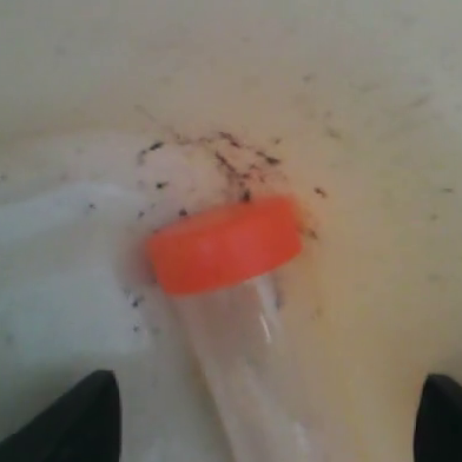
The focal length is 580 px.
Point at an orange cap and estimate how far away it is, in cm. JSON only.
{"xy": [223, 246], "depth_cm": 11.9}
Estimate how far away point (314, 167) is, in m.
0.121
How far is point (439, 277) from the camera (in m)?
0.112
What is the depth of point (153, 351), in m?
0.133
